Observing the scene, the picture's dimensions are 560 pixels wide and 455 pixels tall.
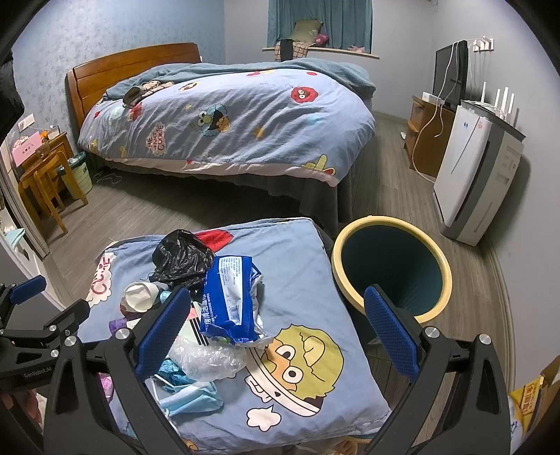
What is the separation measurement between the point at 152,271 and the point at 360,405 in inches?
17.38

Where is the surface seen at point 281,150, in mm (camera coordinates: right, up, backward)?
(3, 195, -525)

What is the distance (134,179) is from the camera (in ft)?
3.722

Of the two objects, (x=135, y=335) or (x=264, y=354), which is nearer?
(x=135, y=335)

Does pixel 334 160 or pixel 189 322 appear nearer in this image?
pixel 189 322

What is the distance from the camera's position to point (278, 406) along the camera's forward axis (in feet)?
0.701

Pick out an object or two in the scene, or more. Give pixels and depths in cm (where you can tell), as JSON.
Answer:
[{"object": "teal wastebasket", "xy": [390, 268], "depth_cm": 50.3}, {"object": "white air purifier", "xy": [476, 175]}, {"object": "blue cartoon-print cushion", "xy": [297, 266], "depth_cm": 39.4}]

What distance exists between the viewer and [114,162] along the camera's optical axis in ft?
3.538

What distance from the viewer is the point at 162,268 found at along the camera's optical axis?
1.097 feet

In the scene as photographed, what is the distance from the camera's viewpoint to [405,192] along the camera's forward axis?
1.031 metres

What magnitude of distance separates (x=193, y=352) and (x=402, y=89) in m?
3.188

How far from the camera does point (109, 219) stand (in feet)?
2.826

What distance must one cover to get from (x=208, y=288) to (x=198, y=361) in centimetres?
10.7

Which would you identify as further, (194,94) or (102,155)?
(102,155)

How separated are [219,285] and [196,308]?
55 mm

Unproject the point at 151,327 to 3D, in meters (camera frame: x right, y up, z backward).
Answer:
(-0.051, -0.040, -0.069)

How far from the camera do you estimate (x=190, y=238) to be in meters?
0.379

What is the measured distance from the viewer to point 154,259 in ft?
1.215
